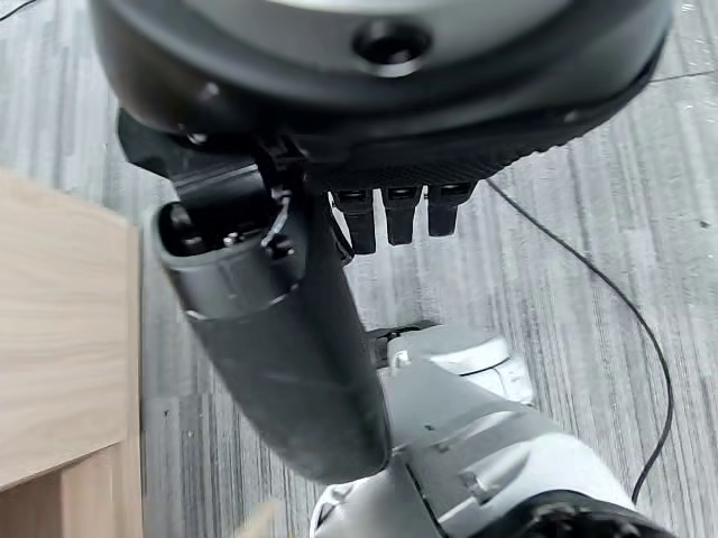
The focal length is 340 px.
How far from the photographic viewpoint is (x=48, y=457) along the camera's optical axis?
1.620 feet

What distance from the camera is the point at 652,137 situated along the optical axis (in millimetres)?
596

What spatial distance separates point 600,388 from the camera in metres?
0.555

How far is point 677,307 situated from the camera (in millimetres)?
552

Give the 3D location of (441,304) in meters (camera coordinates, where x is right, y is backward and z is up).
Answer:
(0.152, -0.616, -0.045)

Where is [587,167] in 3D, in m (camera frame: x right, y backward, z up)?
(0.411, -0.608, 0.201)

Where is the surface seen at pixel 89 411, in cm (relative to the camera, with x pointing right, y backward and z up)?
(-45.0, -56.8, -22.2)

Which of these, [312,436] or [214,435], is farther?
[214,435]

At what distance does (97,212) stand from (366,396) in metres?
0.724

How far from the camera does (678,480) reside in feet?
1.695

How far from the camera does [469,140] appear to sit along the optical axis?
55mm

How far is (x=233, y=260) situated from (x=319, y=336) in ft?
0.082

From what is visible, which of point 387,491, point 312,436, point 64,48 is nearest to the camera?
point 312,436

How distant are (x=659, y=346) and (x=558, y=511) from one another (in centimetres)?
61.7

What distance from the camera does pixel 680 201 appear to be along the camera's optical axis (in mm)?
573

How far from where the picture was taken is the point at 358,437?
0.097m

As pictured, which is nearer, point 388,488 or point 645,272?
point 388,488

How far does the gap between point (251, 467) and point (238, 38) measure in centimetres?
72.4

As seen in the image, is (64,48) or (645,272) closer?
(645,272)

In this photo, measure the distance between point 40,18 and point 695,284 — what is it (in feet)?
5.329

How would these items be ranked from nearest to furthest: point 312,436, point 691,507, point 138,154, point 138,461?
point 138,154, point 312,436, point 691,507, point 138,461

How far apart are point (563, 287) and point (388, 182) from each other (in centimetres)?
62.2

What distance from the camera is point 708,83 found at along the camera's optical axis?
59.3cm
